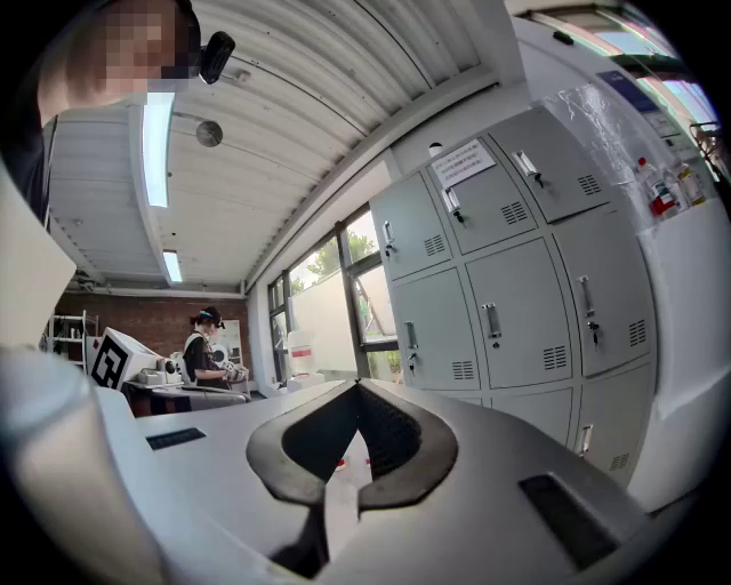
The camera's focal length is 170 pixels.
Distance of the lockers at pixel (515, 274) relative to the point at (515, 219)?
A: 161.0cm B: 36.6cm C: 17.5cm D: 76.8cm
C
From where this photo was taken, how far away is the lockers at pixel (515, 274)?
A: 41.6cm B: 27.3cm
A
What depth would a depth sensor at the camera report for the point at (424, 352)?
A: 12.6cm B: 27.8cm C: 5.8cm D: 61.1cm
D
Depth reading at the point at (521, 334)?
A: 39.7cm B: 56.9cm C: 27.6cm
A
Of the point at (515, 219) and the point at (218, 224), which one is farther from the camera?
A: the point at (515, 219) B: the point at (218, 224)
B
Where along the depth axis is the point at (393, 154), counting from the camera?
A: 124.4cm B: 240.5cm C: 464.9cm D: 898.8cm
A
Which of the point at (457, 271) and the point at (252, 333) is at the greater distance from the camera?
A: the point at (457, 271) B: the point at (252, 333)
B
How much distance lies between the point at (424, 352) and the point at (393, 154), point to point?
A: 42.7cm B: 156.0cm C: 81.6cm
B
